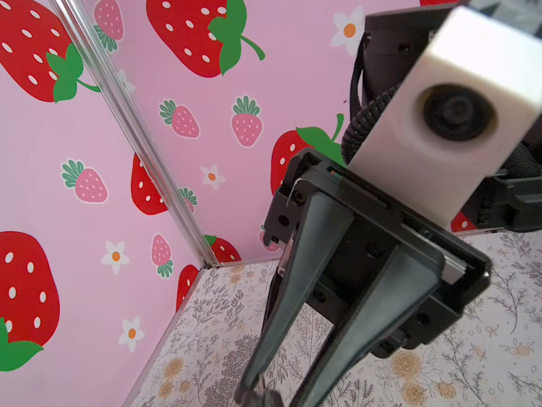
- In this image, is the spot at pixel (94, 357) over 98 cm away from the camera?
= no
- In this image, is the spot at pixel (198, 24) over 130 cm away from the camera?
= no
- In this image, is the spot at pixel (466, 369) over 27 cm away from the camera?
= yes
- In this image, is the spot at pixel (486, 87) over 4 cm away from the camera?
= yes
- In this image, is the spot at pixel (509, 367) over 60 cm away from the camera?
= no
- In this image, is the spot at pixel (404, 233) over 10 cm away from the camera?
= yes
